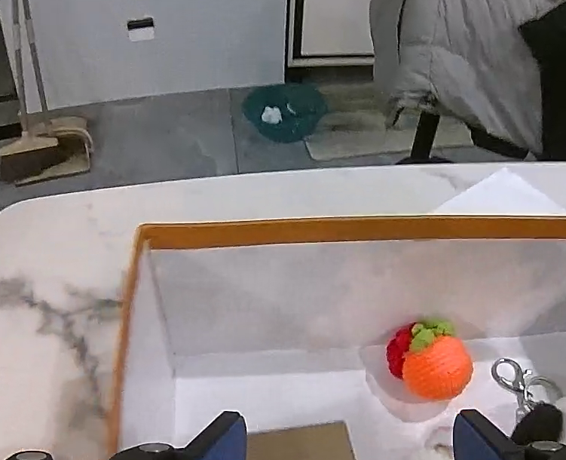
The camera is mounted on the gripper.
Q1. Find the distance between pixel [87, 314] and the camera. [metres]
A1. 0.381 metres

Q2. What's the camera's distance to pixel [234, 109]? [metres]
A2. 1.906 metres

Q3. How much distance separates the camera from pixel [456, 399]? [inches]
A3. 12.9 inches

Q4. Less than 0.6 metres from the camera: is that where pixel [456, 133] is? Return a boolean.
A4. False

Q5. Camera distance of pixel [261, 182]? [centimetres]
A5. 48.3 centimetres

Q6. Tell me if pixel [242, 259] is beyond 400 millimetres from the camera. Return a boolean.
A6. False

